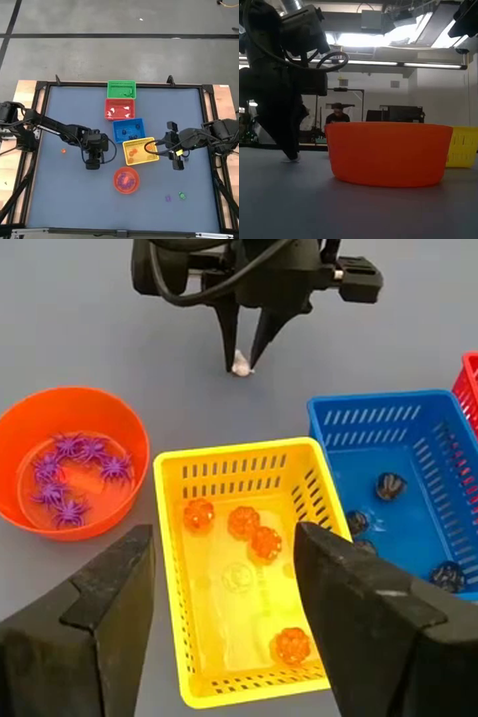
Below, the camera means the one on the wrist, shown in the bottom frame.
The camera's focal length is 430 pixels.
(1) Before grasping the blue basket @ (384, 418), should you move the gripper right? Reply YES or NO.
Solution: YES
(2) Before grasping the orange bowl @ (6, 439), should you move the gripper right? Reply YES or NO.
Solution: NO
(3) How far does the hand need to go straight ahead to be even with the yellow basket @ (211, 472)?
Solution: 19.2 centimetres
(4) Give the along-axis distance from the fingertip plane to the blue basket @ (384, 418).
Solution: 23.3 centimetres
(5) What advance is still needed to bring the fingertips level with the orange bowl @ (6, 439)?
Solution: 21.5 centimetres
